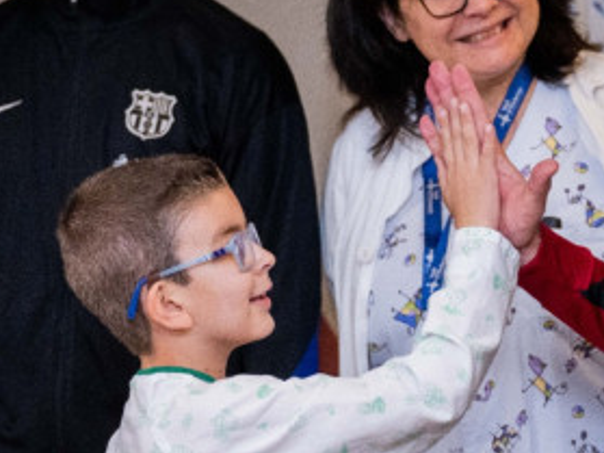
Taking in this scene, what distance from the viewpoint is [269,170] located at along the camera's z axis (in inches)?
101

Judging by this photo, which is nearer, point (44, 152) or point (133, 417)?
point (133, 417)

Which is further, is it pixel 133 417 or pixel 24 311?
pixel 24 311

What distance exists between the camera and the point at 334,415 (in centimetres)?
193

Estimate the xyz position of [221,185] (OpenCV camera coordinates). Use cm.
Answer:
(-10, -5, 215)

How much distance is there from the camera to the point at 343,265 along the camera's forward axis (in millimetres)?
2552

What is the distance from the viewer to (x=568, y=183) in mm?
2436

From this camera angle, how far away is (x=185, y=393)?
6.52 ft

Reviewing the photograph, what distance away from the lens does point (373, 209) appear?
2.53 meters

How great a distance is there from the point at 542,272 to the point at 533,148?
310 millimetres

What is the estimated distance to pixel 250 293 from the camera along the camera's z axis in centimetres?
207

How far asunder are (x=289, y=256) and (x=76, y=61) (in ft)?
1.51

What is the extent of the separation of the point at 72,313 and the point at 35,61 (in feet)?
1.36

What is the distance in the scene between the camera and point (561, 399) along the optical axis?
2.36 m

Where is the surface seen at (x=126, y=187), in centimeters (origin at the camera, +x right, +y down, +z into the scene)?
(-22, -5, 213)

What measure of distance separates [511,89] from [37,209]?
0.76 meters

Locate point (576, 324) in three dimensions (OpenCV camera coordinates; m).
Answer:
(0.38, 0.13, 2.25)

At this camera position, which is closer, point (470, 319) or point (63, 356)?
point (470, 319)

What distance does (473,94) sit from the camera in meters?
2.08

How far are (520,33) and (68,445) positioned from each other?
94 cm

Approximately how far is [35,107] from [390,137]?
0.56m
